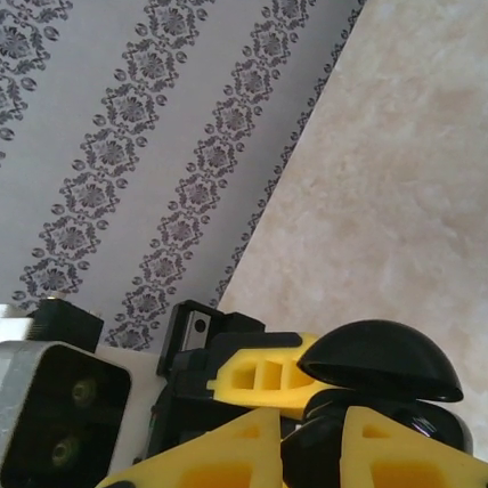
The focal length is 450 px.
Query: Considering only the image's vertical axis, to reach the case lid, which way does the black earbud need to move?
A. down B. up
Result: B
Query: width of the case lid more than 1 cm?
A. No B. Yes
Result: B
